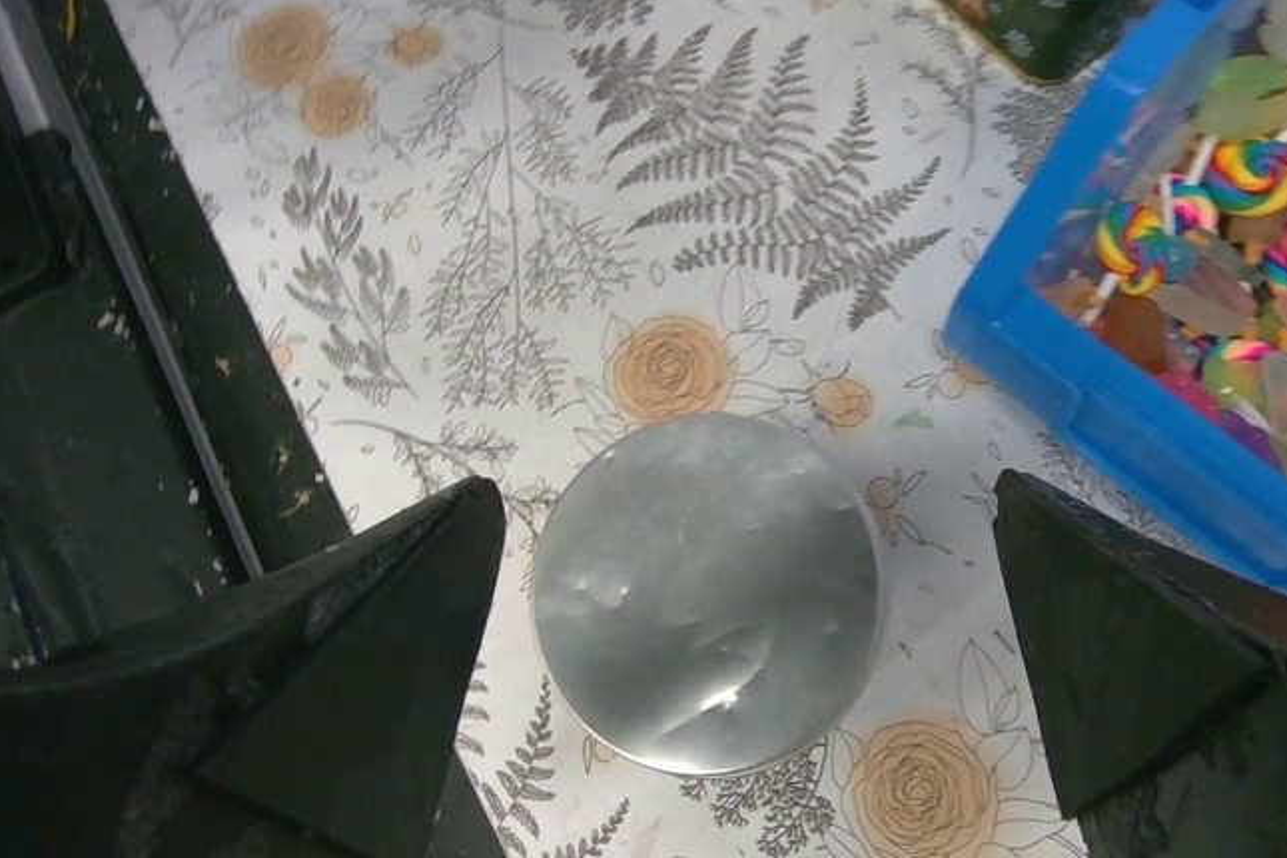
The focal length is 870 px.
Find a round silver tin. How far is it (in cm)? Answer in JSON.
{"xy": [703, 577], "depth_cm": 19.7}
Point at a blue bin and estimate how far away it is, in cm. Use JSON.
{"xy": [1238, 509], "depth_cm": 20.8}
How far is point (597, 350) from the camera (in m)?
0.29
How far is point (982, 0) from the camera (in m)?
0.30
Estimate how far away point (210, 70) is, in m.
0.34
